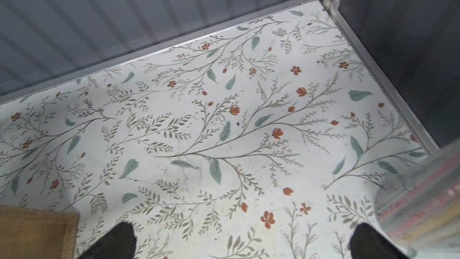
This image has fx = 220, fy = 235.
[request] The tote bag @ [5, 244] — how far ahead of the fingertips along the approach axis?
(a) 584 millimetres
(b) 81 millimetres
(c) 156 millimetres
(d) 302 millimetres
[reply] b
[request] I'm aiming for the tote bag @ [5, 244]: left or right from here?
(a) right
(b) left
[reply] b
